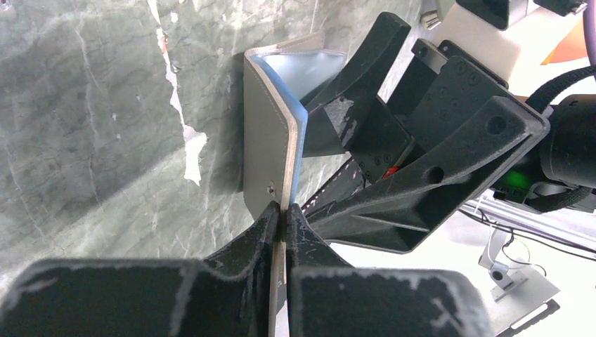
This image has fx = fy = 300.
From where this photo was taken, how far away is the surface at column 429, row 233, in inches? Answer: 7 inches
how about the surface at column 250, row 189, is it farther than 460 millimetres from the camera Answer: no
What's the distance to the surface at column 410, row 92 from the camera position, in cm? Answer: 20 centimetres
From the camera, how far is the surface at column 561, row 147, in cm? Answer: 18 centimetres
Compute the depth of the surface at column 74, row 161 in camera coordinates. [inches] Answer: 5 inches
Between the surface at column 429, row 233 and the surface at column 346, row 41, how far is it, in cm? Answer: 19 centimetres
